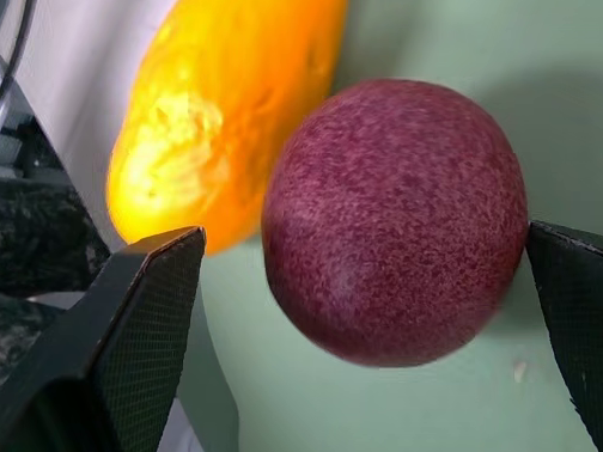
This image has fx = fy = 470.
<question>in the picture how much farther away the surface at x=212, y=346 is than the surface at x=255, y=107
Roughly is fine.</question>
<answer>That's about 0.06 metres.</answer>
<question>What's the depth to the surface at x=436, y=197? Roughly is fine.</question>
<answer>That's 0.08 metres.</answer>
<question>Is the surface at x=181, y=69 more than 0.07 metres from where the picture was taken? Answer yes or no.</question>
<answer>Yes</answer>
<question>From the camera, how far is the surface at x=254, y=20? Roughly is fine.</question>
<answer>Depth: 0.13 metres.</answer>
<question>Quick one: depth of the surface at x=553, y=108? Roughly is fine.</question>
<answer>Close to 0.11 metres.</answer>
